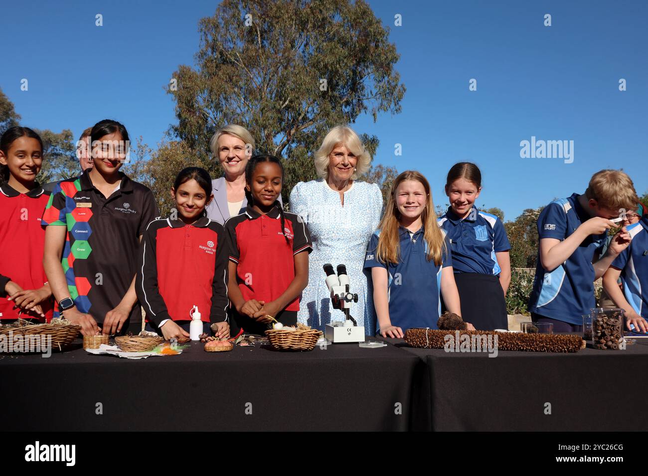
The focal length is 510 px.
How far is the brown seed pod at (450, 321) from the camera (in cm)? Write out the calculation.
Opposite edges: (437, 323), (466, 326)
True size: about 17.1 cm
Size in pixels = sqrt((466 - 437)^2 + (326 - 323)^2) = 29 px
Distance = focal length * true size / size in pixels = 510 * 17.1 / 29 = 300.7 cm
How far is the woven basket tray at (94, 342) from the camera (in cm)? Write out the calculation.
Opposite edges: (82, 343), (109, 340)
True size: about 14.5 cm
Size in pixels = sqrt((109 - 82)^2 + (343 - 340)^2) = 27 px
Distance = focal length * true size / size in pixels = 510 * 14.5 / 27 = 273.9 cm
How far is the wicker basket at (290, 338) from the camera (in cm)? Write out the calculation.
Opposite edges: (265, 334), (321, 334)
True size: about 29.2 cm
Size in pixels = 321 - 265 = 56 px
Distance = focal length * true size / size in pixels = 510 * 29.2 / 56 = 265.9 cm
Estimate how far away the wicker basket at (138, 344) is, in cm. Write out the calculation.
Opposite edges: (115, 344), (162, 341)
True size: about 24.1 cm
Size in pixels = sqrt((162 - 115)^2 + (344 - 341)^2) = 47 px
Distance = focal length * true size / size in pixels = 510 * 24.1 / 47 = 261.5 cm
